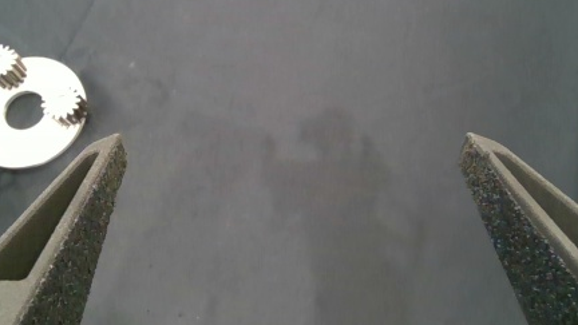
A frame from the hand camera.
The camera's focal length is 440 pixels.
Determine whether the spot at 329,84 is positioned farther from the camera than the spot at 281,293. True or false?
=> true
i need the depth for the spot at 64,238
=> It's 8.3 centimeters away.
Tell me the distance from the viewpoint to the spot at 380,46.
=> About 54.2 centimeters.
I need to know: is the spot at 48,241 nearer the camera than the spot at 450,260 is? True or false?
=> true
What's the distance from my viewpoint to the spot at 463,245?
=> Its depth is about 46.7 centimeters.
Find the real distance, not the image one, between the spot at 463,245 and the spot at 48,241.
=> Approximately 45.3 centimeters.
